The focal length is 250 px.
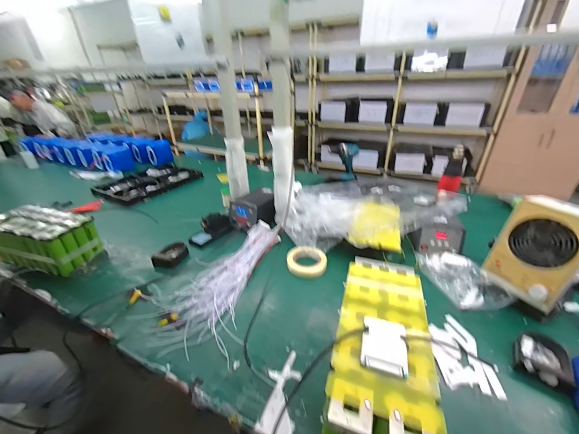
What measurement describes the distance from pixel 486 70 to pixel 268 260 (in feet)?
8.49

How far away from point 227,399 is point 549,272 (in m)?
0.69

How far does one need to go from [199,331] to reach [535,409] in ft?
2.04

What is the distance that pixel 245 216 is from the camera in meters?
0.89

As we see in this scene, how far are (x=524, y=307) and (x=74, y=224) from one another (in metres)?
1.18

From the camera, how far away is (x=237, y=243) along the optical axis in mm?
837

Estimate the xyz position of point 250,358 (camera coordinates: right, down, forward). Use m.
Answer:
(-0.078, 0.284, 0.502)

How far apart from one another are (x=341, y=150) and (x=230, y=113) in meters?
0.55

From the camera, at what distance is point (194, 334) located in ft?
1.76

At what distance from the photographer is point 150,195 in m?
1.26

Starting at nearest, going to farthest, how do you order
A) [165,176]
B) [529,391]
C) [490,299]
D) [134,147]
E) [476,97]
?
[529,391]
[490,299]
[165,176]
[134,147]
[476,97]

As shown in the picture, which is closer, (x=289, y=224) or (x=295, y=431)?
(x=295, y=431)

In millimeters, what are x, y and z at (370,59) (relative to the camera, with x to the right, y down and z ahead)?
(772, -1508, 2404)

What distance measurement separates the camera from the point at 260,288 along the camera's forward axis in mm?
651

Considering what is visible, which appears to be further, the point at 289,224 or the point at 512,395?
the point at 289,224

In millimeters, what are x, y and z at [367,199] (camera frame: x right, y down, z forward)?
(263, -58, 844)

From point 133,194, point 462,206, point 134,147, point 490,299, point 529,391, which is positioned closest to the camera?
point 529,391

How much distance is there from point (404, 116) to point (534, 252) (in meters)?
2.35

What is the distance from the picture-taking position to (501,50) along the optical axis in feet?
6.57

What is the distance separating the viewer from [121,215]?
1.01 m

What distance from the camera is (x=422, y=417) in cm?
29.4

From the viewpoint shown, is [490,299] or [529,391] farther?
[490,299]

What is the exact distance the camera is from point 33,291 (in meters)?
0.68
